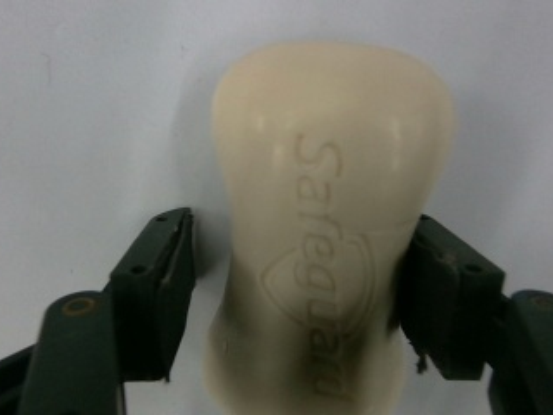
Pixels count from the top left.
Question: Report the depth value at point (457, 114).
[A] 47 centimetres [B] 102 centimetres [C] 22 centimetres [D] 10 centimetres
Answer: D

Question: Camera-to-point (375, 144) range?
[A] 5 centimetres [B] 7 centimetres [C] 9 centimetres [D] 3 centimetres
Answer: B

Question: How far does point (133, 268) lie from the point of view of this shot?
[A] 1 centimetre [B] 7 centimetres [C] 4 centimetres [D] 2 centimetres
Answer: B

